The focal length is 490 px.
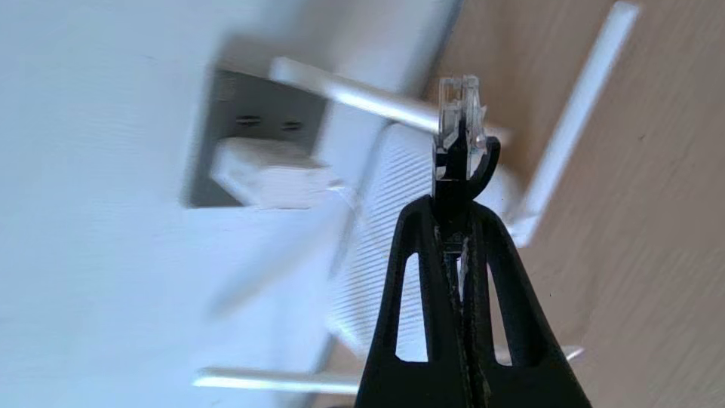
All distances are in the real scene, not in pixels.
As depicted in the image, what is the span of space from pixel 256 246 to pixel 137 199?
98 millimetres

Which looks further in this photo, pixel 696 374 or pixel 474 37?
pixel 474 37

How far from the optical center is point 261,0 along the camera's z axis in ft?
0.961

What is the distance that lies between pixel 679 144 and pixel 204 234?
31.0 centimetres

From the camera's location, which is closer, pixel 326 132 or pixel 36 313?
pixel 36 313

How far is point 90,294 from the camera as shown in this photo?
31.3cm

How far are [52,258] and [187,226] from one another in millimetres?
75

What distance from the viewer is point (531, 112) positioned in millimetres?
351

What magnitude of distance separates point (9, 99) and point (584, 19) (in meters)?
0.335

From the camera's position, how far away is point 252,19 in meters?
0.295

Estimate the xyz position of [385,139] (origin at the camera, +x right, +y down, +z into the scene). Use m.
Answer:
(0.020, -0.051, 0.395)

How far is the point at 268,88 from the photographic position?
316 mm

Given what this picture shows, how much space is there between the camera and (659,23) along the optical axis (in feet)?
0.978

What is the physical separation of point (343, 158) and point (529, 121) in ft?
0.470

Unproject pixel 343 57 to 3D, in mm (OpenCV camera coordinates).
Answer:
(-12, -102, 354)

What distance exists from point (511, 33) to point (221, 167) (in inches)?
9.03

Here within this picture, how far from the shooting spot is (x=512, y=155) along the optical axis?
358mm

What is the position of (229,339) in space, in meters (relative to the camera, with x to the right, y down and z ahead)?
(-0.108, 0.112, 0.409)

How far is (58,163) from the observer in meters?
0.273

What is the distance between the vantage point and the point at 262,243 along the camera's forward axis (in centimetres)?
38.3

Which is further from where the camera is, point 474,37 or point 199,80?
point 474,37
